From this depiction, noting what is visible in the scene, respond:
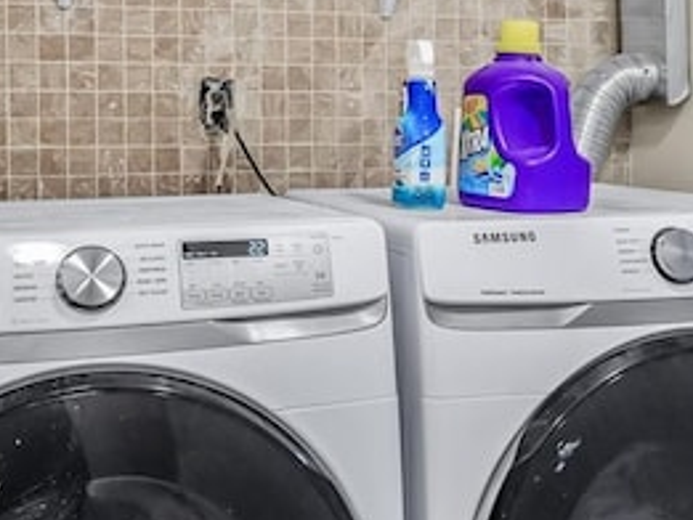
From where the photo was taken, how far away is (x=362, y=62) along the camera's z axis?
1.96m

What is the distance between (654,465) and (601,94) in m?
0.94

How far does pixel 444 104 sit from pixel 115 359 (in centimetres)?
120

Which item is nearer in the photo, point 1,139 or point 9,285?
point 9,285

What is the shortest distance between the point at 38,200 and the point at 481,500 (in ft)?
3.41

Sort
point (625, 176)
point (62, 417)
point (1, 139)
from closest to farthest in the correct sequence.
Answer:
point (62, 417)
point (1, 139)
point (625, 176)

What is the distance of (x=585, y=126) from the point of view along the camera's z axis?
6.15ft

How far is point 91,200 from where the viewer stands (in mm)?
1707

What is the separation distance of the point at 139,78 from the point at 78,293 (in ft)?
2.98

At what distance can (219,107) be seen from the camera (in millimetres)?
1834

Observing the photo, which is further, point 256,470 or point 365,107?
point 365,107

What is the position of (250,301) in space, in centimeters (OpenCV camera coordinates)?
(-11, 5, 107)

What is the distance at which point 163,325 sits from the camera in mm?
1031

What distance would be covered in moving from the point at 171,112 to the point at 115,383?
94 cm

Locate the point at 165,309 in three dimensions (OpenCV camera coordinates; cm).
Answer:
(-21, 5, 103)

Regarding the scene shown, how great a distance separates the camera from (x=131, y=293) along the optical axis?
1023 mm

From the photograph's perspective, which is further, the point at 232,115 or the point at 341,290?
the point at 232,115

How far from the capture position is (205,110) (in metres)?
1.84

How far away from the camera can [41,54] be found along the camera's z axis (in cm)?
173

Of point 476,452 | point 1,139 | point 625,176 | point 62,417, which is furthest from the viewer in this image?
point 625,176

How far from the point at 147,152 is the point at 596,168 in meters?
0.93

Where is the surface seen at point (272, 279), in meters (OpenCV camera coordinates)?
(-0.09, 0.02, 1.09)

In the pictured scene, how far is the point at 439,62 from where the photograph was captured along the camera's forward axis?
2010 millimetres
